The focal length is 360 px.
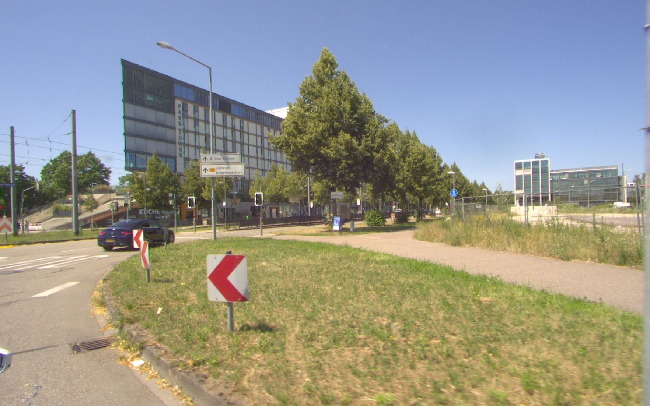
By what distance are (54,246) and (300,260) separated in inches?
581

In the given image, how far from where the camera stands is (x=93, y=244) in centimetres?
1512

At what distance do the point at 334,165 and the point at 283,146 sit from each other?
4270 millimetres

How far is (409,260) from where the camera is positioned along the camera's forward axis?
1000cm

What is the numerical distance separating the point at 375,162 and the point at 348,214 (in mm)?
33848

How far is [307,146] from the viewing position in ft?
86.4

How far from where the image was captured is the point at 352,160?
2707cm

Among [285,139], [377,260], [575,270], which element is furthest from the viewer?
[285,139]

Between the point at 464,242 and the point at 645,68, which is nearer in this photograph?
the point at 645,68

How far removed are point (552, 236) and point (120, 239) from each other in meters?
16.2

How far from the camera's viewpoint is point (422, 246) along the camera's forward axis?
14896mm

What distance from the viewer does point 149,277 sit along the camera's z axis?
24.7 ft

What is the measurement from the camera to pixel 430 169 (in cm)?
4759

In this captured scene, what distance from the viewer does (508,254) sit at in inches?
453

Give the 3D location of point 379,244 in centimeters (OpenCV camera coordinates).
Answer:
(259, 185, 1688)

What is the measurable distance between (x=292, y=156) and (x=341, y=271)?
20154mm

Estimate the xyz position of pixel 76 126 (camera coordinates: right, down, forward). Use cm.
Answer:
(-1762, -522, 2618)

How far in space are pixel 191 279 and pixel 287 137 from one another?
833 inches

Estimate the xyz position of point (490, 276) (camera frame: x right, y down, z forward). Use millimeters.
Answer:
(3793, 1609, 8161)

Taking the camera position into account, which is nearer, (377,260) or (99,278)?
(99,278)

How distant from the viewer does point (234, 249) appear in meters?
14.6

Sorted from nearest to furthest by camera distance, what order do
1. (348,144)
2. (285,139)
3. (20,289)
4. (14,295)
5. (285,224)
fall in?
(14,295)
(20,289)
(348,144)
(285,139)
(285,224)

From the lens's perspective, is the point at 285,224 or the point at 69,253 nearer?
the point at 69,253
